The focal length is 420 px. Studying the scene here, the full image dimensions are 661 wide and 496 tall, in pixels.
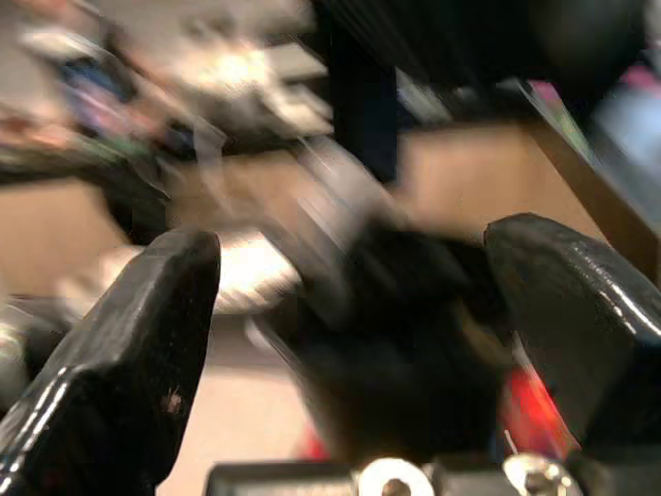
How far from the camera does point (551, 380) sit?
8.0cm

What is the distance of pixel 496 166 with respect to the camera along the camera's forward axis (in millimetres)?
829

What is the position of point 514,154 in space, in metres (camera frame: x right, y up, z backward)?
(0.360, 0.174, -0.815)

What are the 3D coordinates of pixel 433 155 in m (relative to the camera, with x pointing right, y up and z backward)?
(0.202, 0.172, -0.822)

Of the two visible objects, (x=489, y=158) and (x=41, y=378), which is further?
(x=489, y=158)

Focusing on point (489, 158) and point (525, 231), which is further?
point (489, 158)

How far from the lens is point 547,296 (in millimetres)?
76

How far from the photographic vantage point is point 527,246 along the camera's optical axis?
0.269ft

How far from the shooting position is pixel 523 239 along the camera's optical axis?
0.083m

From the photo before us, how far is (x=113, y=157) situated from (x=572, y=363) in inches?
38.17

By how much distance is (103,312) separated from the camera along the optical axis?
60 mm

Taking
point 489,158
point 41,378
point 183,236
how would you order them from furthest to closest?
point 489,158, point 183,236, point 41,378

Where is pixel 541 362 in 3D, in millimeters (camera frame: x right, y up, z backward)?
(42, -23, -82)

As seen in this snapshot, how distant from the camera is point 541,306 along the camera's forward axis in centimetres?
7.8

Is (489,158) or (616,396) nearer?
(616,396)

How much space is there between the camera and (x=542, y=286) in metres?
0.077

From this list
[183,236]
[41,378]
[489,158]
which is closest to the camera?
[41,378]

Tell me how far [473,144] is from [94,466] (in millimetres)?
851

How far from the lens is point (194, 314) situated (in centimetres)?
7.2

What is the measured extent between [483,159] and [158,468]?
0.854 m

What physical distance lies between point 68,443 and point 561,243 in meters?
0.083
